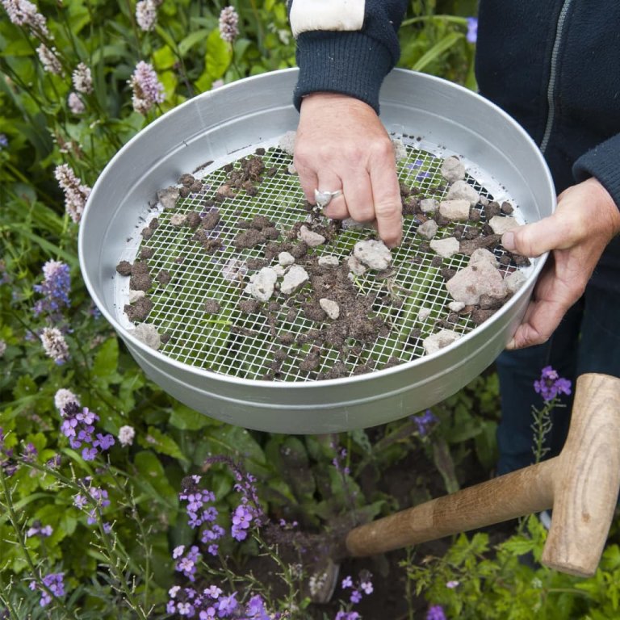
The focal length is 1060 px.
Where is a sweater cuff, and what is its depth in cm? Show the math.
Position in the image: (341, 65)
Edges: (297, 62), (390, 69)
Apparent size = sqrt((390 - 297)**2 + (69 - 62)**2) = 93 px
Physical size ~ 7.6 cm
Depth = focal length * physical size / apparent size = 1060 * 7.6 / 93 = 86.6 cm
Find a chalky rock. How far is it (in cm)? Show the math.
Position in the image: (476, 283)
Edges: (446, 287), (503, 280)
Apparent size = sqrt((503 - 446)**2 + (287 - 280)**2) = 57 px
Physical size ~ 4.4 cm
Depth = focal length * physical size / apparent size = 1060 * 4.4 / 57 = 81.8 cm
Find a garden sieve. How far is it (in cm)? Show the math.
Position in the image: (244, 341)
Edges: (85, 282), (550, 211)
Apparent size = sqrt((550 - 85)**2 + (282 - 211)**2) = 470 px
Physical size ~ 38.1 cm
Depth = focal length * physical size / apparent size = 1060 * 38.1 / 470 = 85.9 cm
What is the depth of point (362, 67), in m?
0.861
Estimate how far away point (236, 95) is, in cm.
91.8
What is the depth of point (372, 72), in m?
0.867
